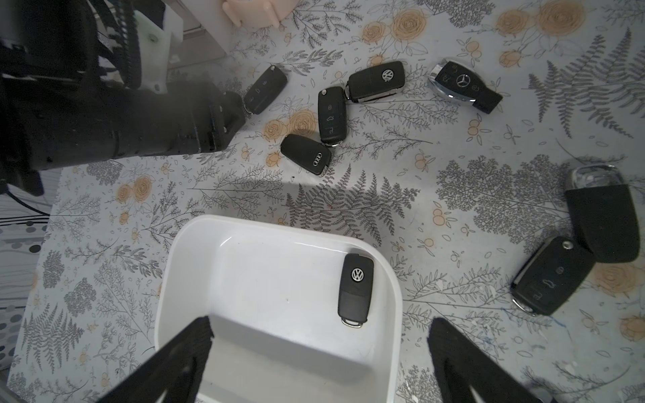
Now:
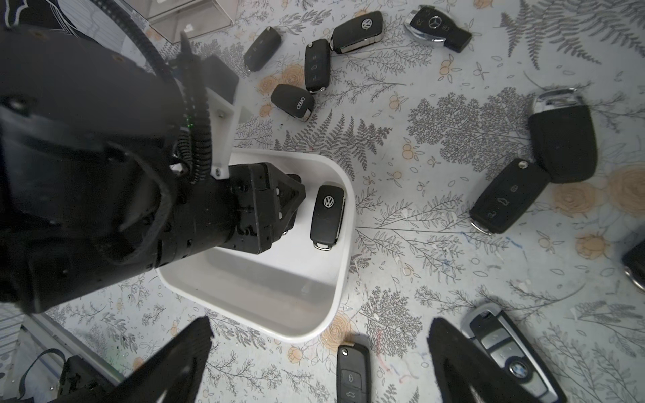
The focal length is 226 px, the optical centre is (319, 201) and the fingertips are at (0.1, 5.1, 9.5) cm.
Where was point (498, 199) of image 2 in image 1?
[544, 281]
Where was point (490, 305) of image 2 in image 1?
[539, 390]
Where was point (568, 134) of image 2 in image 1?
[611, 215]
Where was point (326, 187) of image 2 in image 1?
[354, 256]
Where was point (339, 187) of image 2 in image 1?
[369, 258]
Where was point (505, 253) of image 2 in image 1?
[548, 332]
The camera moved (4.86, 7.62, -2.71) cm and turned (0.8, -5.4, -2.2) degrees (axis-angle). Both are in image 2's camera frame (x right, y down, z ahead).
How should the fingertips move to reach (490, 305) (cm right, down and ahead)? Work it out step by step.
In image 1: (539, 390)
Lens distortion: small
With the camera's turn undone = (539, 390) rotated by (-0.8, 5.4, 2.2) degrees = (579, 426)
Parallax in y = 426 − 305 = 121 px
Pixels from centre = 426 − 201 = 225 px
Depth = (focal length × move down − pixels from centre × move ahead) / parallax = (226 × 7.62 − 225 × (-2.71)) / 121 = (1722.12 − (-609.75)) / 121 = 2331.87 / 121 = 19.3 cm
Right of the camera ≈ 14.6 cm
Down from the camera ≈ 8.2 cm
From the fingertips = (right, down, depth) − fingertips = (14.6, 8.2, 19.3) − (0.1, 5.1, 9.5) = (14.5, 3.1, 9.8) cm
Would the fingertips close on that exact spot? no
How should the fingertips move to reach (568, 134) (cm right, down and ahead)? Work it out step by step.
In image 1: (611, 215)
Lens distortion: small
With the camera's turn undone = (611, 215) rotated by (-0.8, 5.4, 2.2) degrees = (675, 234)
Parallax in x = 675 − 568 = 107 px
Pixels from centre = 675 − 319 = 356 px
Depth = (focal length × move right − pixels from centre × move ahead) / parallax = (226 × 4.86 − 356 × (-2.71)) / 107 = (1098.36 − (-964.76)) / 107 = 2063.12 / 107 = 19.3 cm
Right of the camera ≈ 21.4 cm
Down from the camera ≈ -5.3 cm
From the fingertips = (right, down, depth) − fingertips = (21.4, -5.3, 19.3) − (0.1, 5.1, 9.5) = (21.3, -10.4, 9.8) cm
Would the fingertips close on that exact spot? no
